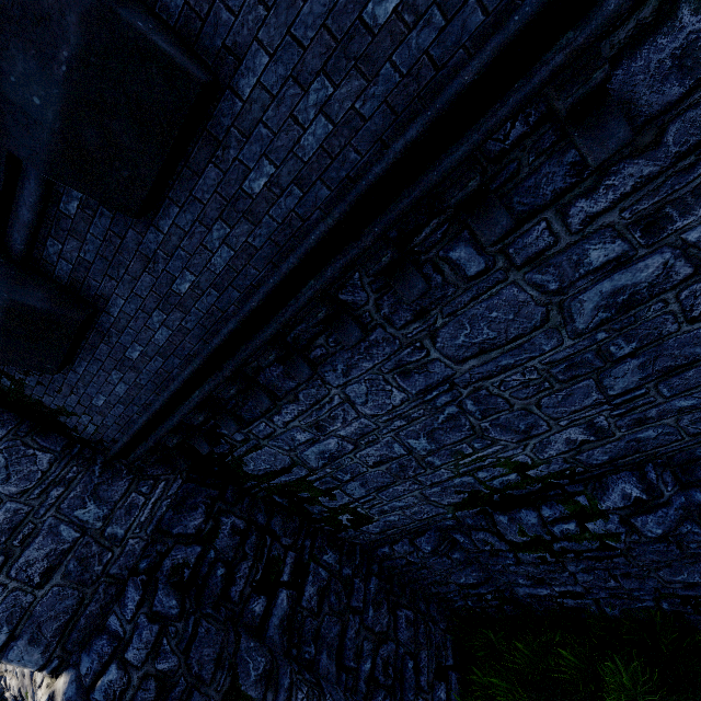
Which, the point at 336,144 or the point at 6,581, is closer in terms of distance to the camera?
the point at 336,144

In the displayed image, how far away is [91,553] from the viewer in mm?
5844

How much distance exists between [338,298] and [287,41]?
2410 mm

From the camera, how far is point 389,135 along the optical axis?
270 centimetres

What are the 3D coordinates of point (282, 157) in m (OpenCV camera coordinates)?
(-0.56, -1.59, 2.89)

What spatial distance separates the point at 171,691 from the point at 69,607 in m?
2.03

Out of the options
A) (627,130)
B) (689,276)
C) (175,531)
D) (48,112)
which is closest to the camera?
(48,112)

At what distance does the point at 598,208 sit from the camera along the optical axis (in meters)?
3.29

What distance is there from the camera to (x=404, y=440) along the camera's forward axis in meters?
5.93

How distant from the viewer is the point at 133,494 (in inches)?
260

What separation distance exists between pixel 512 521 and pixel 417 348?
4.48 meters

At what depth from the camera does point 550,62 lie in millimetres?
2373

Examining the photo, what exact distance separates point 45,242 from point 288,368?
301cm

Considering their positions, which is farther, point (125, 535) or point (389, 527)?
point (389, 527)

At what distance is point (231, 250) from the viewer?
11.5ft

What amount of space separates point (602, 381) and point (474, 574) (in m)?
5.92

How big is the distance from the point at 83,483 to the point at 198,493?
2018 mm

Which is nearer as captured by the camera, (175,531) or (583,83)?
(583,83)

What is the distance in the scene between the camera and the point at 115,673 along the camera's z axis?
4.93 meters

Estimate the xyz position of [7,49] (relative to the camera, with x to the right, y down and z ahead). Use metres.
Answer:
(-2.16, -1.89, 2.21)

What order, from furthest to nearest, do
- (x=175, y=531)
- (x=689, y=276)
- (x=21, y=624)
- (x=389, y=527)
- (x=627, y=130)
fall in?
1. (x=389, y=527)
2. (x=175, y=531)
3. (x=21, y=624)
4. (x=689, y=276)
5. (x=627, y=130)

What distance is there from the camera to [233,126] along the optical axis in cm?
279

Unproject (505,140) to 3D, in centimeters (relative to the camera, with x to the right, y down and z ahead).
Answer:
(135, -182, 304)
